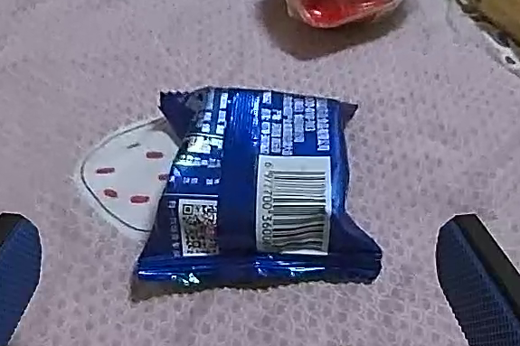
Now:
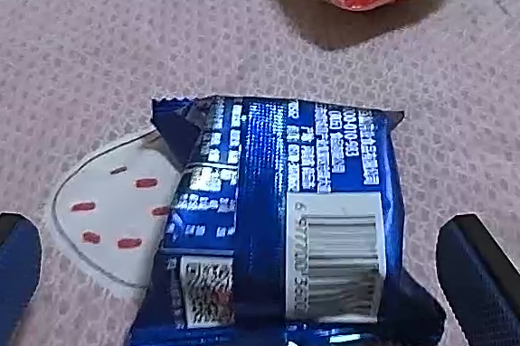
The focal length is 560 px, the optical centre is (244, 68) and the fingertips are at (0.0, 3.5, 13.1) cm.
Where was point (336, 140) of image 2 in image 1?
[298, 119]
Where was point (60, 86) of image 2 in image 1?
[85, 83]
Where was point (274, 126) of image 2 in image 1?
[252, 109]
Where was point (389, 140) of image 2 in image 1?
[342, 123]
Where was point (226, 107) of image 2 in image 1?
[216, 94]
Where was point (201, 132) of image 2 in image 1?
[196, 112]
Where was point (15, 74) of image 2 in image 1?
[49, 74]
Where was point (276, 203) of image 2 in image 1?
[251, 162]
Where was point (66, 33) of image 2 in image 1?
[90, 44]
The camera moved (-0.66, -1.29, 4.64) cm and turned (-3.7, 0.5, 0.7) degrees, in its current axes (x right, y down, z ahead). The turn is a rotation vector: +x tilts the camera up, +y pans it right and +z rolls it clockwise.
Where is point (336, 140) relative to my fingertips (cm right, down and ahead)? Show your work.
Same point in image 1: (298, 119)
Lens distortion: small
With the camera's turn undone = (298, 119) rotated by (3.7, -0.5, -0.7) degrees = (293, 82)
Shift in y = 82 - 140 = -58 px
Pixels from centre = 82 - 68 = 14 px
Depth = (focal length * move down - pixels from centre * move ahead) / shift = (560 * (-1.29) - 14 * 4.64) / (-58) = (-722.4 - 64.96) / (-58) = -787.36 / (-58) = 13.6 cm
Right of the camera = (x - centre x) * depth / focal length = (336 - 244) * 13.6 / 560 = 2.2 cm
Down from the camera = (y - centre y) * depth / focal length = (140 - 68) * 13.6 / 560 = 1.7 cm
From the fingertips = (right, down, depth) - fingertips = (2.2, 1.7, 13.6) - (0.0, 3.5, 13.1) = (2.2, -1.8, 0.5) cm
Is that point where the fingertips would close? maybe
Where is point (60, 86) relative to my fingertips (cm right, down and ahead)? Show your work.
Same point in image 1: (85, 83)
Lens distortion: small
With the camera's turn undone = (85, 83) rotated by (3.7, -0.5, -0.7) degrees = (80, 49)
Shift in y = 49 - 86 = -37 px
Pixels from centre = 49 - 68 = -19 px
Depth = (focal length * move down - pixels from centre * move ahead) / shift = (560 * (-1.29) - (-19) * 4.64) / (-37) = (-722.4 - (-88.16)) / (-37) = -634.24 / (-37) = 17.1 cm
Right of the camera ≈ -5.8 cm
Down from the camera ≈ 0.6 cm
From the fingertips = (right, down, depth) - fingertips = (-5.8, 0.6, 17.1) - (0.0, 3.5, 13.1) = (-5.8, -2.9, 4.0) cm
Is that point where the fingertips would close? no
